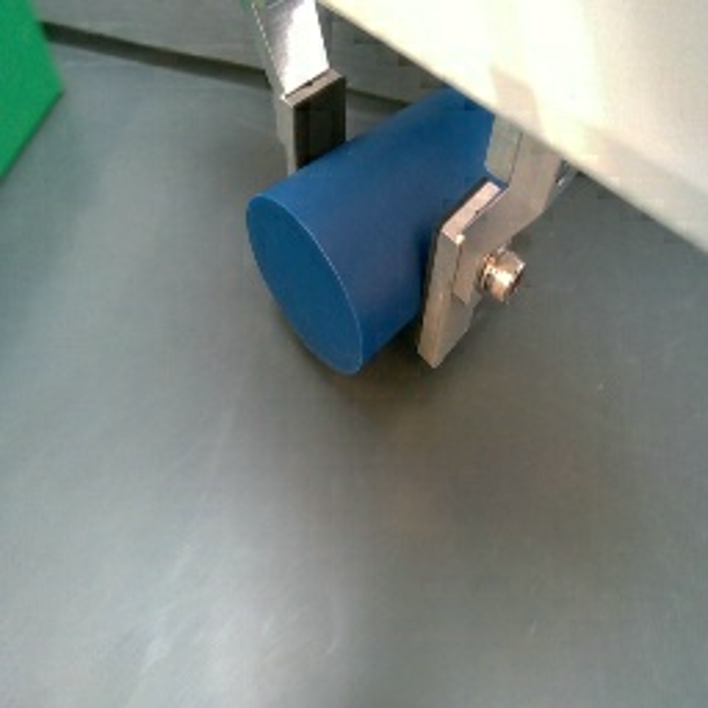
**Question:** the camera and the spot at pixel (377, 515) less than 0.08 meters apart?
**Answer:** nope

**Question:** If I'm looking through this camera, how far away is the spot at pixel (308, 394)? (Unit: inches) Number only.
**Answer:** 5.5

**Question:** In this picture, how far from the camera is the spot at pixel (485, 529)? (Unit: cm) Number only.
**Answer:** 12.1

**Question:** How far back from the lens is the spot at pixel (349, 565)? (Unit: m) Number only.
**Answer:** 0.115

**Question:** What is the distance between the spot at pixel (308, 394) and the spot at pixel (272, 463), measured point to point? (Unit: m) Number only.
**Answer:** 0.021

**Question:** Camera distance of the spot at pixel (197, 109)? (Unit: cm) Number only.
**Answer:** 21.5

